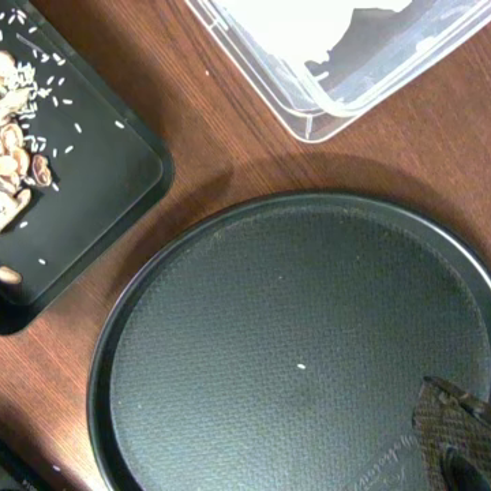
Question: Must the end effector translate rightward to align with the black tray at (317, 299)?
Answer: yes

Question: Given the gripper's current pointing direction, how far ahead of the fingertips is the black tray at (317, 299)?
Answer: about 9.4 inches

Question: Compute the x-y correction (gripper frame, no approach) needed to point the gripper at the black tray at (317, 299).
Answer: 3.7 inches to the right; 5.1 inches down

